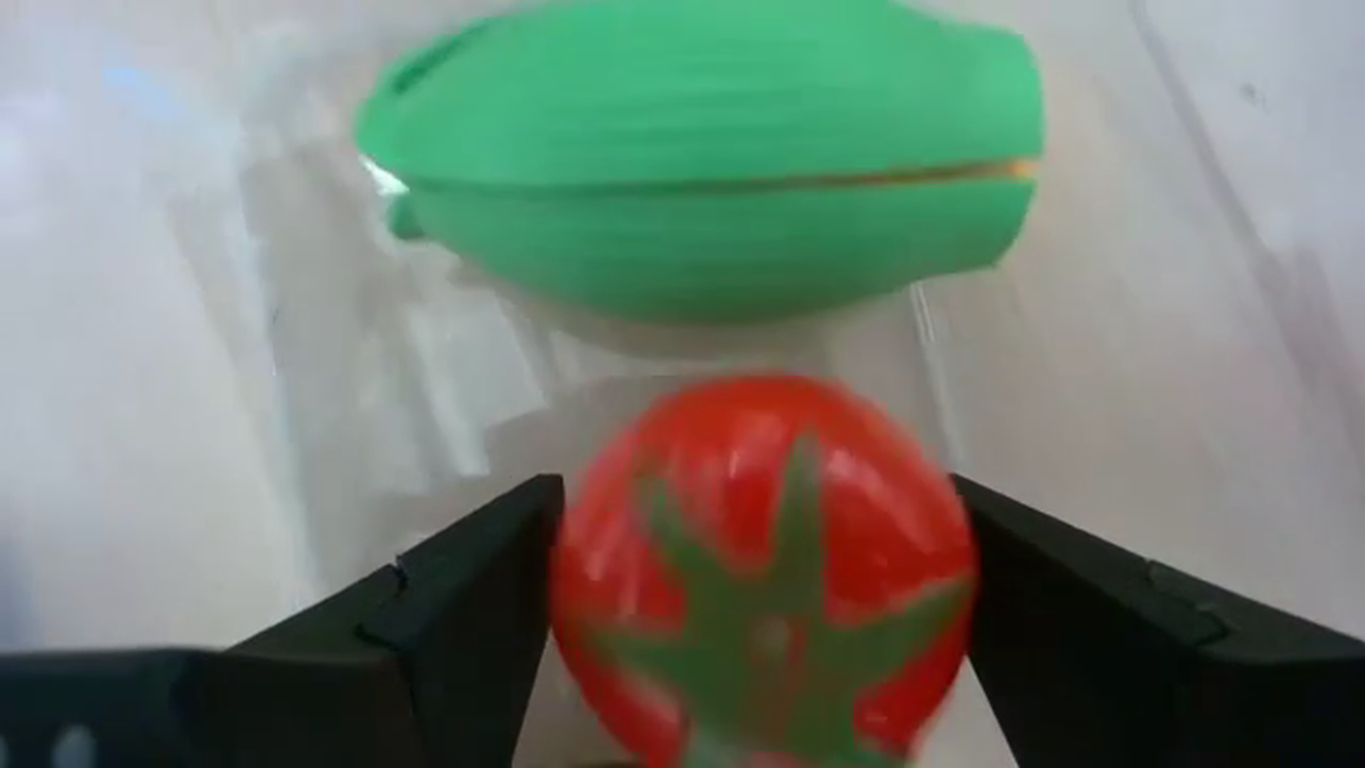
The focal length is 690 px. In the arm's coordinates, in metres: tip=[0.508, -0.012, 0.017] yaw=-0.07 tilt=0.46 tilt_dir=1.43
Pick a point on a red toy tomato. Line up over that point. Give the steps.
Red toy tomato: pixel (764, 566)
Going straight down, the gripper lands at: (751, 511)
Offset right in the picture ≈ -0.003 m
Offset up in the picture ≈ -0.004 m
Picture right, in the arm's axes = (cos(yaw), sin(yaw)) = (cos(-0.07), sin(-0.07)) = (0.998, -0.070)
Picture up, in the arm's axes = (-sin(yaw), cos(yaw)) = (0.070, 0.998)
Move = offset right · picture right + offset up · picture up = -0.003 · (0.998, -0.070) + (-0.004) · (0.070, 0.998) = (-0.003, -0.004) m
Goal = tip + move = (0.508, -0.012) + (-0.003, -0.004) = (0.505, -0.016) m
Length of the move = √((-0.003)² + (-0.004)²) = 0.005 m
Lined up already (within 0.02 m)? 0.005 < 0.02, so yes
